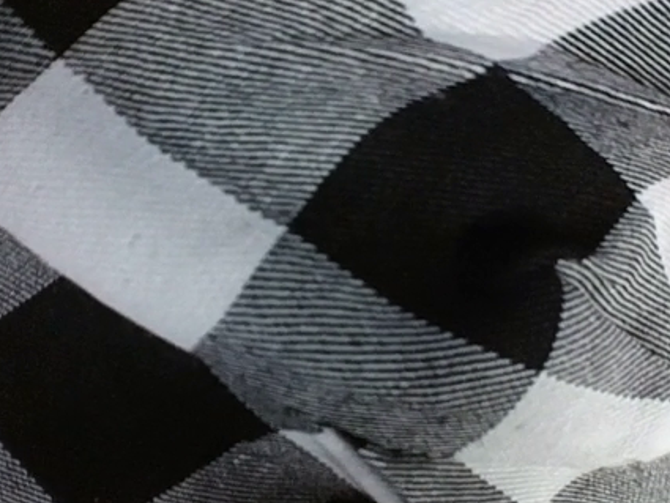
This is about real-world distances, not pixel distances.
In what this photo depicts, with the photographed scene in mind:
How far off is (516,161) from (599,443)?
0.169 feet

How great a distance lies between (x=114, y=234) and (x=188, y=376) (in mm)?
26

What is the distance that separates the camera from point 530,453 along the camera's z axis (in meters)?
0.083

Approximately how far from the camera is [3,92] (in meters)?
0.068

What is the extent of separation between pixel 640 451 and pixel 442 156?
0.219 feet

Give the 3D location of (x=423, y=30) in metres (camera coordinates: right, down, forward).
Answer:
(0.013, -0.031, 0.072)

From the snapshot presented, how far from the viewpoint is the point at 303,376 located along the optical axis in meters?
0.082

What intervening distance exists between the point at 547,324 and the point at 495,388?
0.013 metres

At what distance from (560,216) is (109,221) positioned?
0.068 m

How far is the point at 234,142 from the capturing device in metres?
0.074

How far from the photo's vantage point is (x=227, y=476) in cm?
8.7

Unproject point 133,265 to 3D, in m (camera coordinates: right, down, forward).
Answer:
(-0.030, 0.002, 0.077)

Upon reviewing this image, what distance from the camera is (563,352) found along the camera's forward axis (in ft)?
0.259

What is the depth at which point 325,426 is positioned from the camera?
0.085 meters

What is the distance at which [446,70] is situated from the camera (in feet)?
0.240

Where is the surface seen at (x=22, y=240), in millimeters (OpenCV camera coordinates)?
(-50, -1, 76)

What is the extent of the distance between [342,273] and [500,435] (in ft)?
0.122

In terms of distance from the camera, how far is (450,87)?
7.4 cm
